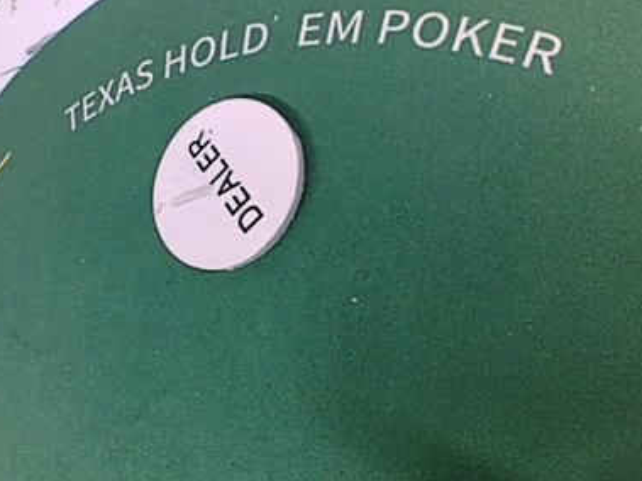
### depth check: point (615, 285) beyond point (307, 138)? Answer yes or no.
no

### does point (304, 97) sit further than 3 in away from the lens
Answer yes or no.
yes

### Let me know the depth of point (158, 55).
Looks like 7.0 in.

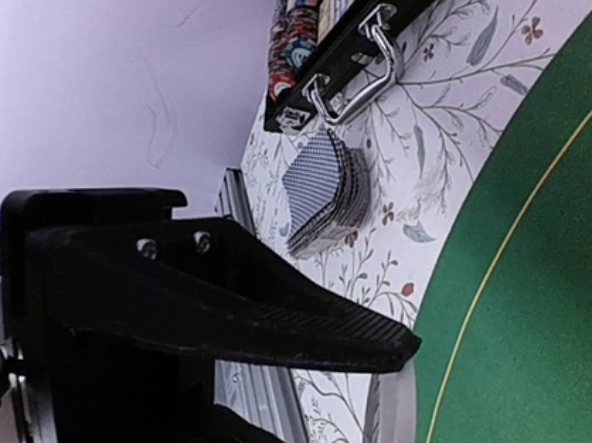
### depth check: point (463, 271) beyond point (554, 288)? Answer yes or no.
yes

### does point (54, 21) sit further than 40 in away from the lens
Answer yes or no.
no

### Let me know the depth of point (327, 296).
Looks like 4.6 in.

